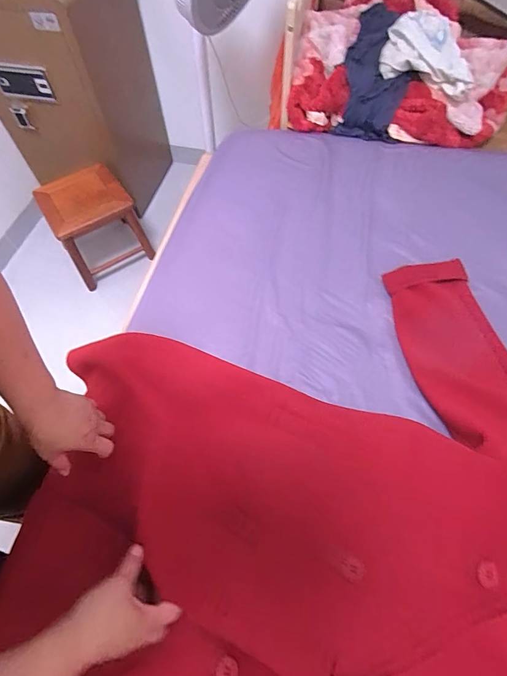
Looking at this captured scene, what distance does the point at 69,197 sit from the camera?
3.657 feet

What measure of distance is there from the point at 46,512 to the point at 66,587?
10.3cm

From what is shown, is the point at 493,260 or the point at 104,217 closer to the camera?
the point at 493,260

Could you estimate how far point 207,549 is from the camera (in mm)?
486

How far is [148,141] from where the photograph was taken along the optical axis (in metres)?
1.443

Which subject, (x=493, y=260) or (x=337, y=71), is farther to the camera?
(x=337, y=71)

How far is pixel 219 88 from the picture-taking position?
108.0 cm

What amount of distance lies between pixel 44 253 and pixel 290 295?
1013 millimetres

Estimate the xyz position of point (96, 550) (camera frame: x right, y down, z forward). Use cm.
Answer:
(-20.0, 26.5, 49.5)

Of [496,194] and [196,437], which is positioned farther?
[496,194]

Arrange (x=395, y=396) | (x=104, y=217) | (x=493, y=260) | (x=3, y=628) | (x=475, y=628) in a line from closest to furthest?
(x=475, y=628)
(x=3, y=628)
(x=395, y=396)
(x=493, y=260)
(x=104, y=217)

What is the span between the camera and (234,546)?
1.571 ft

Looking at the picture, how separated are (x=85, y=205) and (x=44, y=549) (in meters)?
0.951

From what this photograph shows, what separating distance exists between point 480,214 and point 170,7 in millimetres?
929

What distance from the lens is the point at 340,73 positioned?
81.1 centimetres

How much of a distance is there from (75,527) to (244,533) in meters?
0.228

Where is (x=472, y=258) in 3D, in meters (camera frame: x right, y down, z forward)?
(0.394, -0.148, 0.671)

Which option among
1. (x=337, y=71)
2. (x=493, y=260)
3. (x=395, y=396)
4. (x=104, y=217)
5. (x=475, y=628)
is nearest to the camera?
(x=475, y=628)

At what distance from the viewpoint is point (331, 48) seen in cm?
81.8

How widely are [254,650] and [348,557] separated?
0.455 ft

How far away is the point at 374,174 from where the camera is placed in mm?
747

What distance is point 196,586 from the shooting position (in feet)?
1.547

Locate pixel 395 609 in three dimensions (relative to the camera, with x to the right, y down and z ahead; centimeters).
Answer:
(14.0, 26.5, 39.8)
